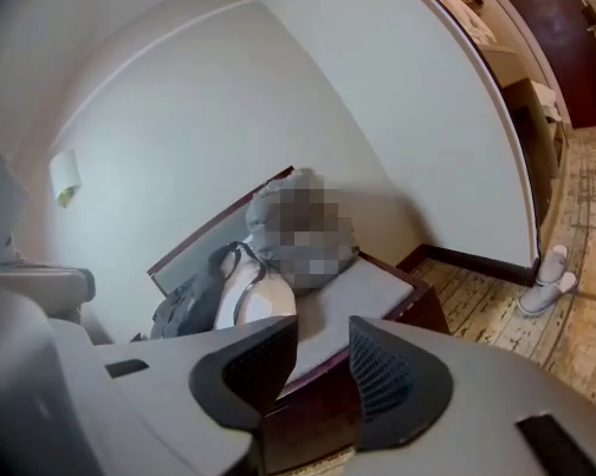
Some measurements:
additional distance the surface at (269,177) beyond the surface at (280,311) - 0.403 m
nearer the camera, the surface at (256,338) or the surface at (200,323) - the surface at (256,338)
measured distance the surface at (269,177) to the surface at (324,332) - 0.691 m
